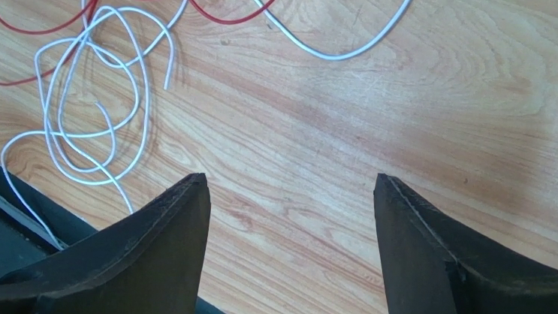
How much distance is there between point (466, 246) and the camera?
0.289 ft

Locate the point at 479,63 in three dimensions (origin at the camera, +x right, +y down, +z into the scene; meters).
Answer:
(0.085, -0.039, 0.199)

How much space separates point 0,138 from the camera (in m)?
0.359

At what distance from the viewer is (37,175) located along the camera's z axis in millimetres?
344

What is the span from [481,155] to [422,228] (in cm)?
12.2

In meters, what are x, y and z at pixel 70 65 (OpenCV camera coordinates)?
(-0.135, -0.060, 0.314)

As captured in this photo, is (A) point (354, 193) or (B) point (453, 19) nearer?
(B) point (453, 19)

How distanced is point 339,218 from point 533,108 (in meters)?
0.101

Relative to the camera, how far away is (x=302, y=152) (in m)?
0.244

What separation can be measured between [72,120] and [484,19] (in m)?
0.256

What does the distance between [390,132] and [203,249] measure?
0.115 meters

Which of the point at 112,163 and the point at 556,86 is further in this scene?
the point at 112,163

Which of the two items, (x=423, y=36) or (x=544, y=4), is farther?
(x=423, y=36)

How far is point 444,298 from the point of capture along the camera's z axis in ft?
0.260

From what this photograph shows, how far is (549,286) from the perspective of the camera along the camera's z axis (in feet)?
0.206

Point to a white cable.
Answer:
(99, 81)

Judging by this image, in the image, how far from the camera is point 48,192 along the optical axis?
34.1 centimetres

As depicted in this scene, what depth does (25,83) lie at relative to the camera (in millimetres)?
337
